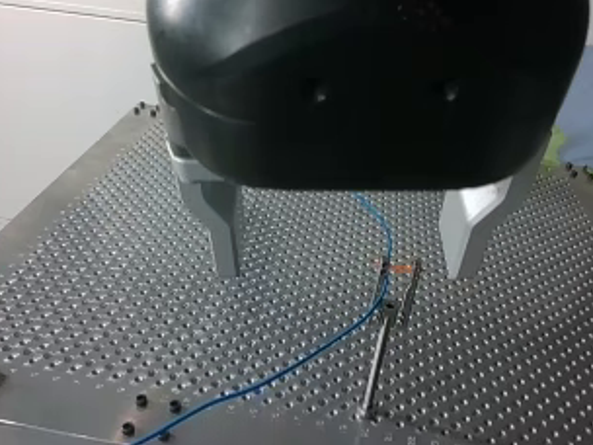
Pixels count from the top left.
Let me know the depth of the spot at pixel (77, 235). 727 millimeters or so.
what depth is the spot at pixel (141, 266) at Looks like 686 millimeters.
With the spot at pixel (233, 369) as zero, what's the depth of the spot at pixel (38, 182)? Just about 1265 millimeters.
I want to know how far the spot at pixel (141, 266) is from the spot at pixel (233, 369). 194 millimeters
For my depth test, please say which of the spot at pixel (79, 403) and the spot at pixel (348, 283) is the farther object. It's the spot at pixel (348, 283).
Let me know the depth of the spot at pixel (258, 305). 645 millimeters, roughly.
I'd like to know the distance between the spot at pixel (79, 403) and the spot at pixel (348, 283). It's about 319 millimeters.
